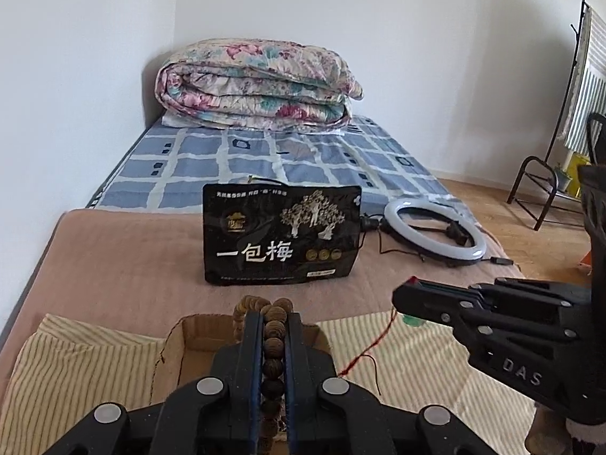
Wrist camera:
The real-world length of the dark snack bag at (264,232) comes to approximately 9 inches.
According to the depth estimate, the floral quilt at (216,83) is 40 inches from the camera.
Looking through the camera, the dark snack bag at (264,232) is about 18 inches away.
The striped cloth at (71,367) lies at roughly 13 inches from the camera.
